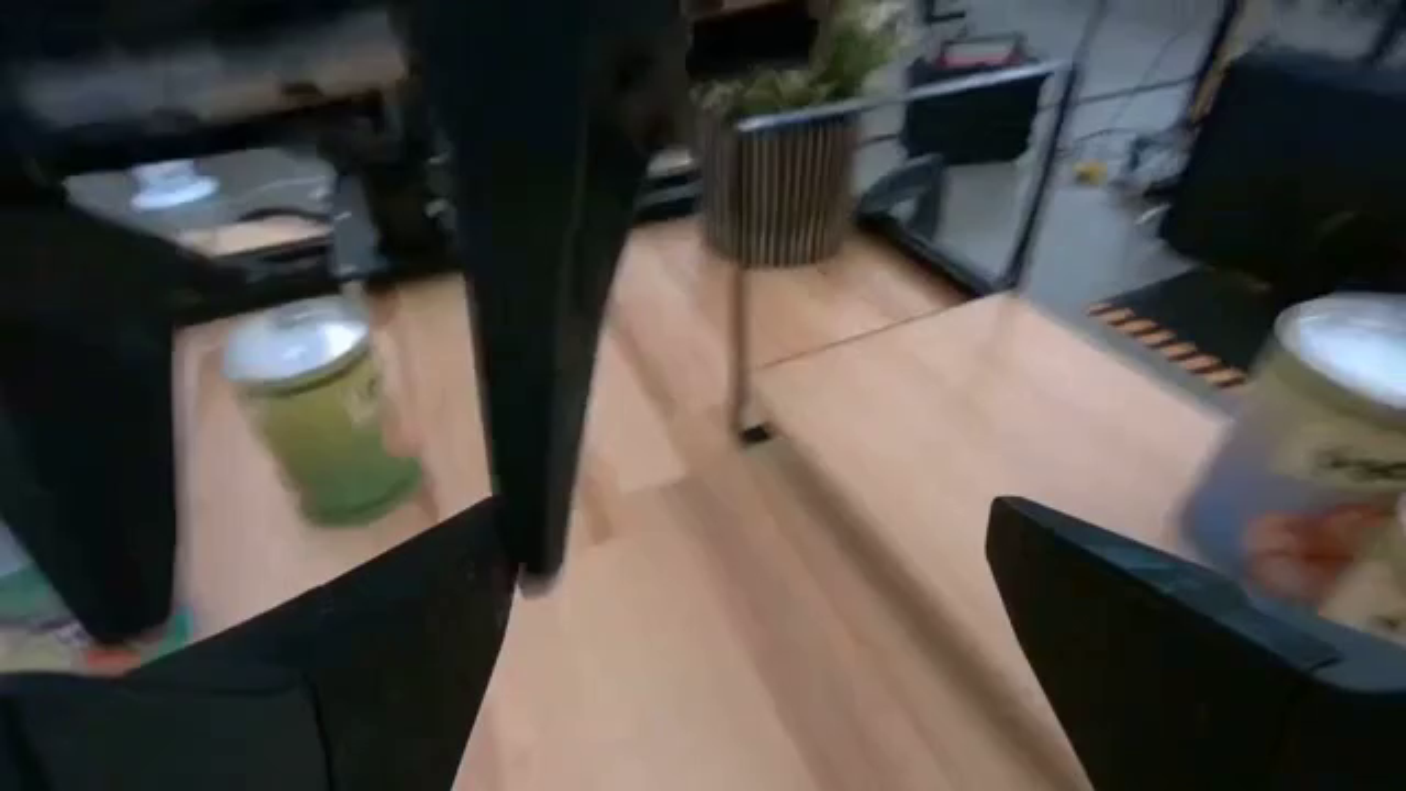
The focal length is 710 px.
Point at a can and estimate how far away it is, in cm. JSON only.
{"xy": [299, 354], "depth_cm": 32.0}
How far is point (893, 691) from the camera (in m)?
0.295
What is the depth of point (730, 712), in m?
0.288
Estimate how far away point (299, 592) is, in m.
0.338
